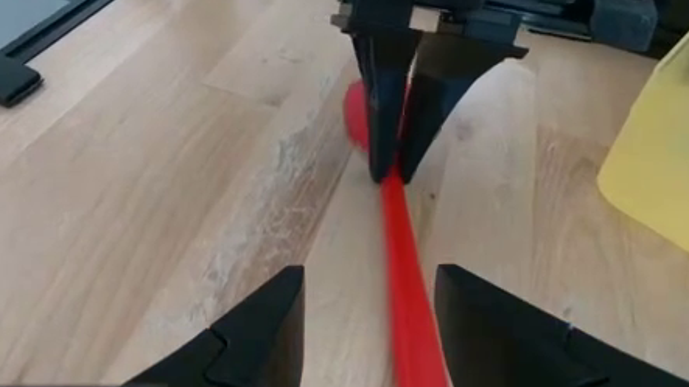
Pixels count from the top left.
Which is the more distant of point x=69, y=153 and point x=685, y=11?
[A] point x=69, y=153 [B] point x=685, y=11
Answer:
B
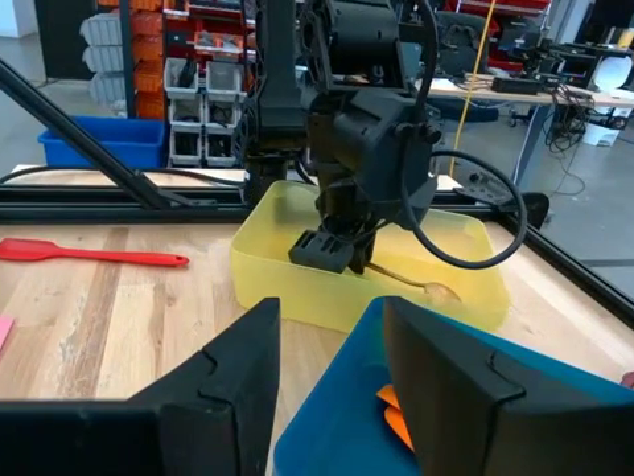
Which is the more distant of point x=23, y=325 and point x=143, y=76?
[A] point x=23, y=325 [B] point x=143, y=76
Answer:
B
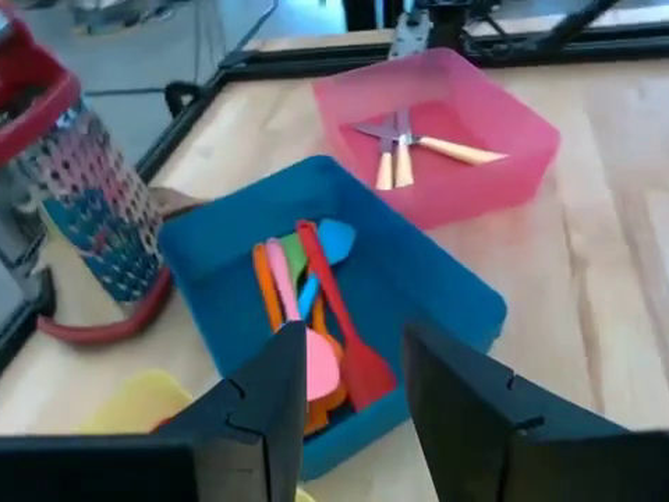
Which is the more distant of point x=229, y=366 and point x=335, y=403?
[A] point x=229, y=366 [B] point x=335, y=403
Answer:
A
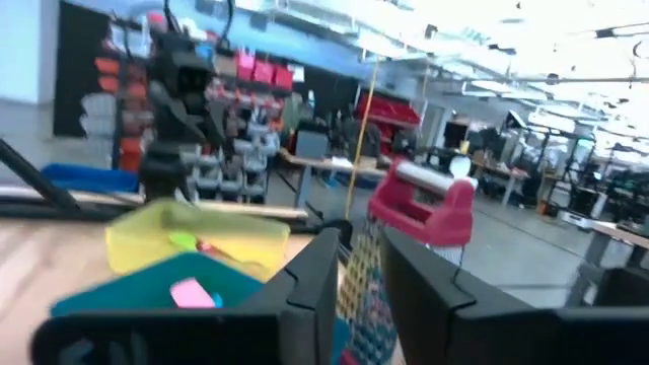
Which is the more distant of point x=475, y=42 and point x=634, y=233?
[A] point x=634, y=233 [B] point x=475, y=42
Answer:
B
